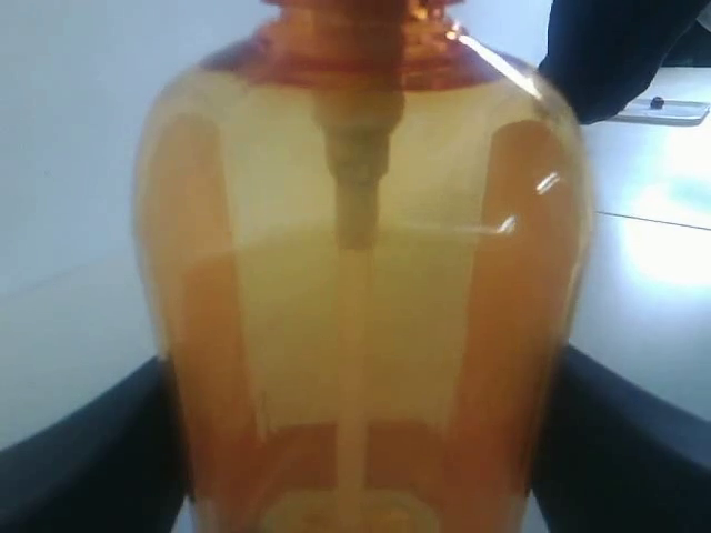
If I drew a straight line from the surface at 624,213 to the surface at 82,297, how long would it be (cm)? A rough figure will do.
55 centimetres
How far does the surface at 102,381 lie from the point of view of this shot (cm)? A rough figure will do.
37 centimetres
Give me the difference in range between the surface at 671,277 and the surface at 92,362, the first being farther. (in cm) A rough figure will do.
6 centimetres
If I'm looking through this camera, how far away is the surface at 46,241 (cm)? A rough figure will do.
53 centimetres
